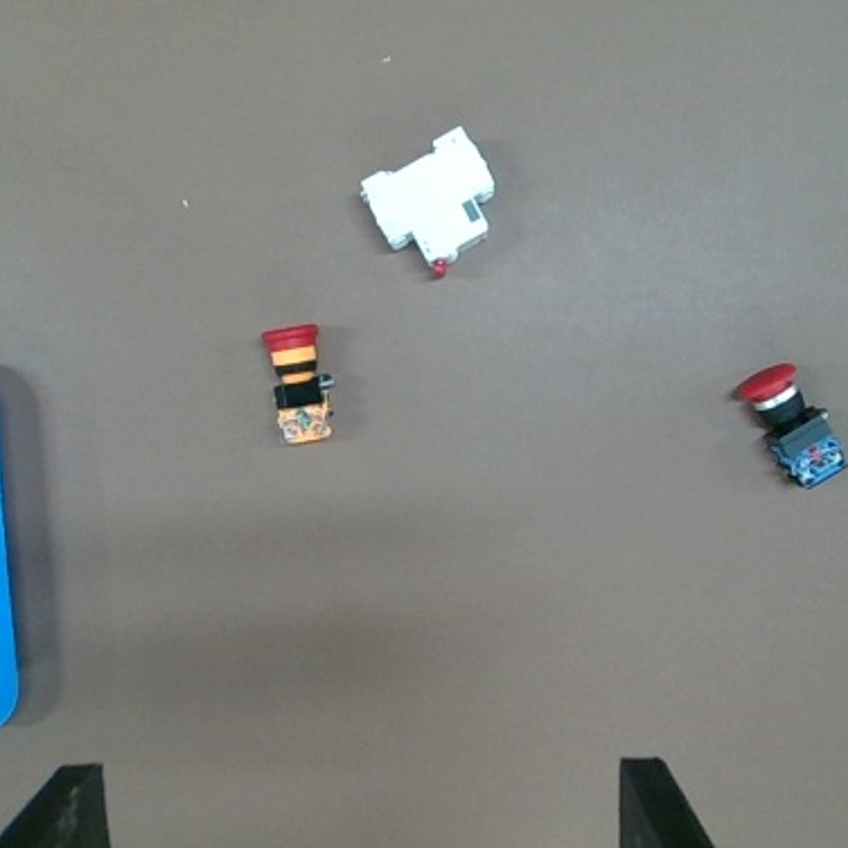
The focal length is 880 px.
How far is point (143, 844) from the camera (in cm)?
64.4
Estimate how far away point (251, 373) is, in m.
0.606
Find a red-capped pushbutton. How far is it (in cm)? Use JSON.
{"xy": [779, 377], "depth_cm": 55.8}
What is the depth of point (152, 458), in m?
0.615
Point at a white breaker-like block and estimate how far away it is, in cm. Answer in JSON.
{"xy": [427, 201], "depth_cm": 55.4}
